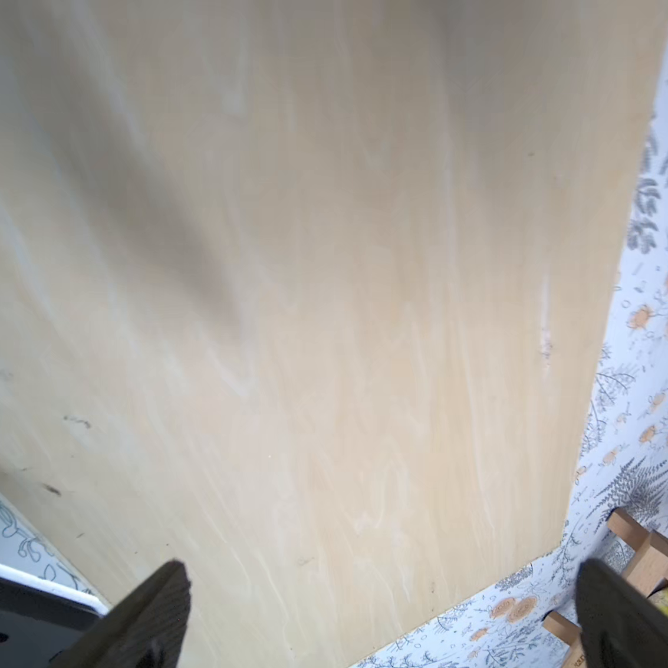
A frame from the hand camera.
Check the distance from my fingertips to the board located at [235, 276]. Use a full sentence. From the fingertips, the distance to the board located at [235, 276] comes to 10.4 centimetres.
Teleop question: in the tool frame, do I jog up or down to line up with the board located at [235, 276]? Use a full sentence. To aim directly at the board located at [235, 276], the end effector must shift, in its own frame, up.
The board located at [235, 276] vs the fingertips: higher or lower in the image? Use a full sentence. The board located at [235, 276] is higher in the image.
